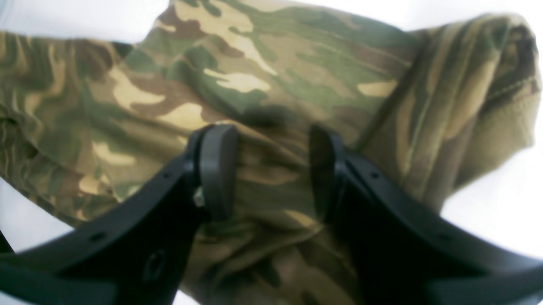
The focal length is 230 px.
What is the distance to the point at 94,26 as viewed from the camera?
0.235 m

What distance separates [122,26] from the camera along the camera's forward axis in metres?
0.216
